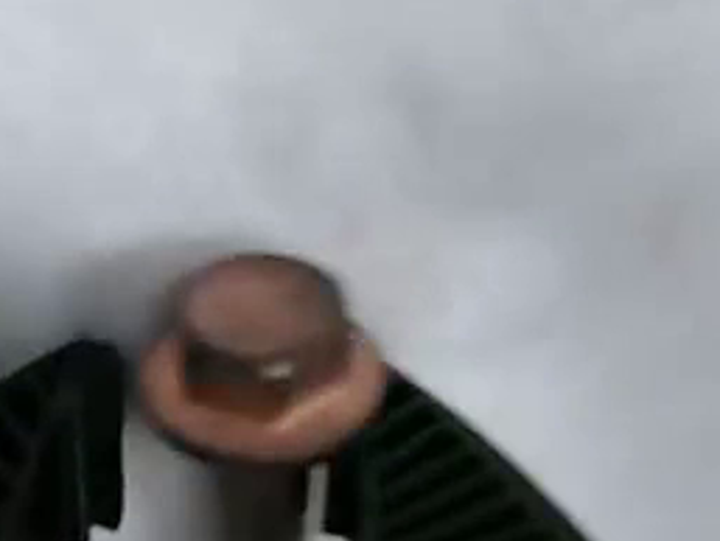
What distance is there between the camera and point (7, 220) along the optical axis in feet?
0.360

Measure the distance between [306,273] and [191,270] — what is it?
0.42 inches

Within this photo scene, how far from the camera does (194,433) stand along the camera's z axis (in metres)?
0.112

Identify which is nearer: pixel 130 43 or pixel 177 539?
pixel 130 43

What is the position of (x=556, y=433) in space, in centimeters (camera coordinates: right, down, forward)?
(2.0, 1.6, 13.4)

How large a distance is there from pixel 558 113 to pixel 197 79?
1.28 inches

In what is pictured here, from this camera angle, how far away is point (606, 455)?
0.137m

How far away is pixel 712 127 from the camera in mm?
119

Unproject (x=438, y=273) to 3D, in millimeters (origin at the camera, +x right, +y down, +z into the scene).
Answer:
(7, 0, 121)

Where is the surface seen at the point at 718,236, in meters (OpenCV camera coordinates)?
(0.033, -0.003, 0.125)

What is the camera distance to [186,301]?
4.49 inches

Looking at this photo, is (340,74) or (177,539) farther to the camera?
(177,539)

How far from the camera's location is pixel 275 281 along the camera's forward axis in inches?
4.56

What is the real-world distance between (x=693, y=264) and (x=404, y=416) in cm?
3.1

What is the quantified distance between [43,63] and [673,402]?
7.2 cm

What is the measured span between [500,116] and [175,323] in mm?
35

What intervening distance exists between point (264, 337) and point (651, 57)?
0.041 metres

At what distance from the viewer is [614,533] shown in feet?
0.470

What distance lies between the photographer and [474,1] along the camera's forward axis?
0.351 ft

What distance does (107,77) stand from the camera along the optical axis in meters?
0.104
